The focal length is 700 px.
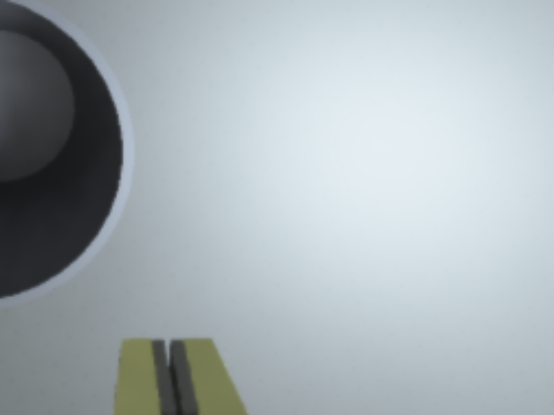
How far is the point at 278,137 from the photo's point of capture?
11.20 inches

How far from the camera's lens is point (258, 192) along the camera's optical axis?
0.289 m

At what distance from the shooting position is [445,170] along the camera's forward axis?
1.010 ft

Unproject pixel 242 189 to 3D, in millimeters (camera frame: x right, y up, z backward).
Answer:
(-14, 7, -287)

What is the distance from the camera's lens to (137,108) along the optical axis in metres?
0.266

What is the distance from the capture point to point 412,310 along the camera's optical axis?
1.063ft

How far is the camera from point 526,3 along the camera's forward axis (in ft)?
0.969

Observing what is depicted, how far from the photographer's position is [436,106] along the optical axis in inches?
11.75

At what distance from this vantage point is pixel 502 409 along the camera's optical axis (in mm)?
351

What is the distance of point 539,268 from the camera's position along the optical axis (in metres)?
0.333
